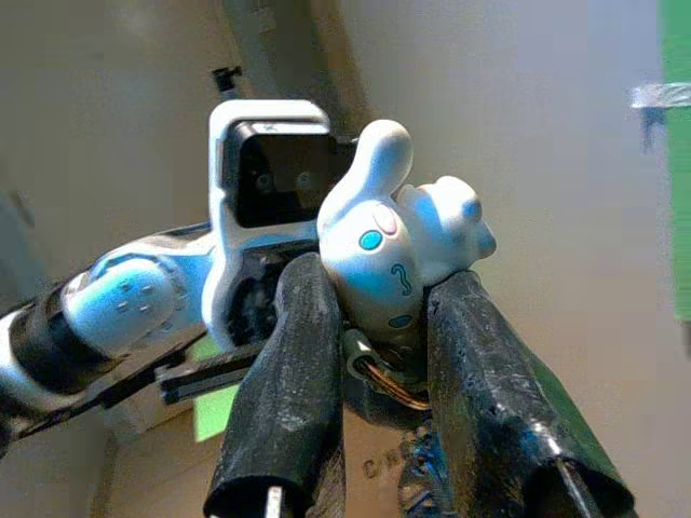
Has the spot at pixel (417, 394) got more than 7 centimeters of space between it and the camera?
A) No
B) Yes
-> B
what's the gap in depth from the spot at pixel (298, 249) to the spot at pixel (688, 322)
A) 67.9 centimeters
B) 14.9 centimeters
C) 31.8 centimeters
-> C
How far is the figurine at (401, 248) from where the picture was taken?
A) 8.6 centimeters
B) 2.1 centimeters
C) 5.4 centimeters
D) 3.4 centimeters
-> A
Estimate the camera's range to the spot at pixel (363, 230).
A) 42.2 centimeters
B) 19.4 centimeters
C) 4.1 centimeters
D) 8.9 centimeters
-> D
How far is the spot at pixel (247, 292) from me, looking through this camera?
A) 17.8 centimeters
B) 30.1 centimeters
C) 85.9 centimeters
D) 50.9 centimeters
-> A
